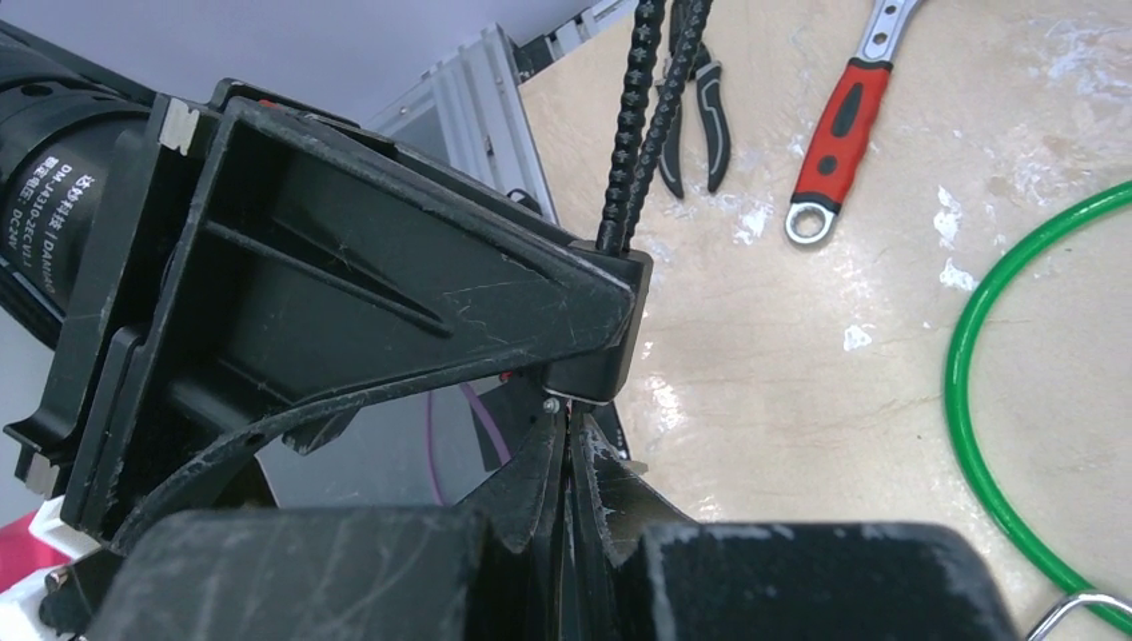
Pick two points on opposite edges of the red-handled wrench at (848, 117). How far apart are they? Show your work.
Actual size ≈ 3.2 cm
Endpoints: (826, 109), (871, 126)
Size in the image = √((871 − 826)² + (126 − 109)²) = 48 px
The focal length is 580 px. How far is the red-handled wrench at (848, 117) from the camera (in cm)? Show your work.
Depth = focal length × actual size / size in the image = 580 × 3.2 / 48 = 38.7 cm
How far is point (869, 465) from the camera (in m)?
0.368
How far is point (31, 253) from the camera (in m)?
0.131
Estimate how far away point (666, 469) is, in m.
0.430
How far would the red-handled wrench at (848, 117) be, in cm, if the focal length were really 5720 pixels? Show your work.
Depth = focal length × actual size / size in the image = 5720 × 3.2 / 48 = 381.3 cm
